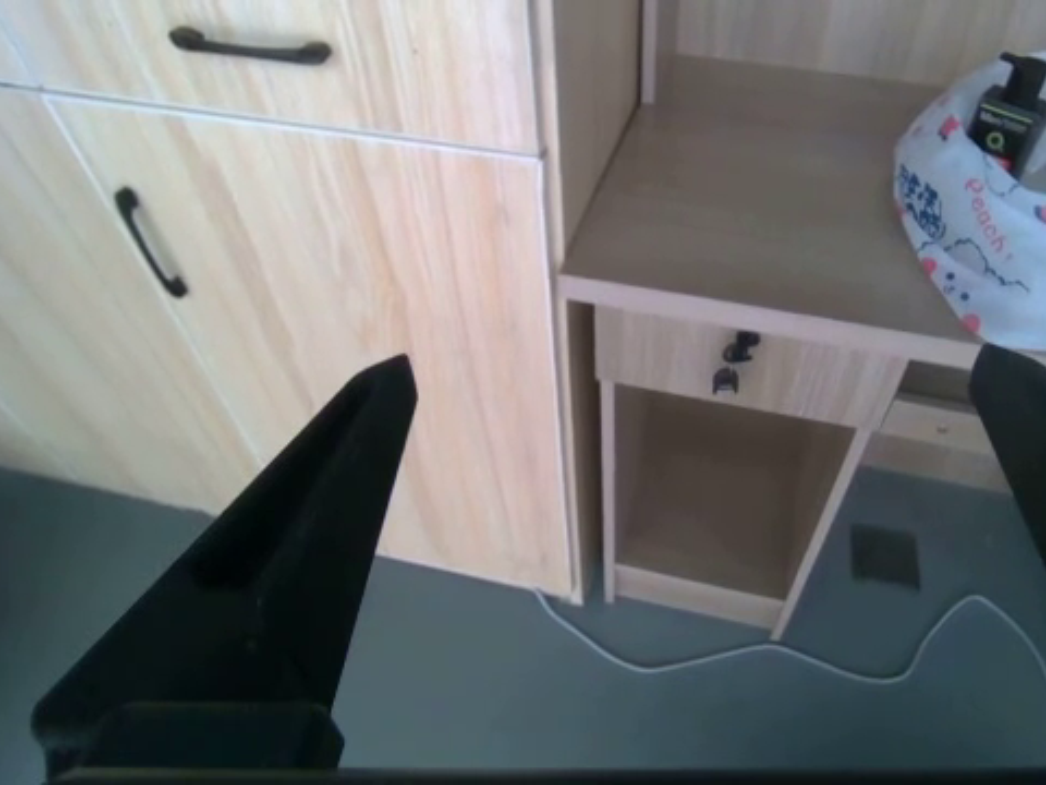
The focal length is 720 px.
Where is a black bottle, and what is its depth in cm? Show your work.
Position in the image: (1012, 110)
Opposite edges: (982, 96), (1045, 126)
Size in the image = √((1045 − 982)² + (126 − 96)²) = 70 px
Actual size ≈ 5.9 cm
Depth = focal length × actual size / size in the image = 720 × 5.9 / 70 = 60.7 cm
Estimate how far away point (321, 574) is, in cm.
9.4
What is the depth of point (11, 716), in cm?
99.4
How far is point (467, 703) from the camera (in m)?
1.028
